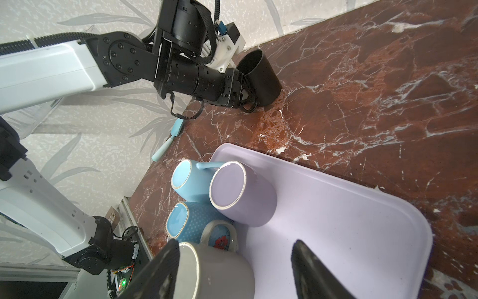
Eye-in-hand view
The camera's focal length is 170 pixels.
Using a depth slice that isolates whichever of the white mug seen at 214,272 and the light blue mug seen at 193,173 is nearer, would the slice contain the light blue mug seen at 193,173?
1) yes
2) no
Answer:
2
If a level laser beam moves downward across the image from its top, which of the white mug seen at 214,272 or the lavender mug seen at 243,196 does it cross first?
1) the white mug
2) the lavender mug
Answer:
2
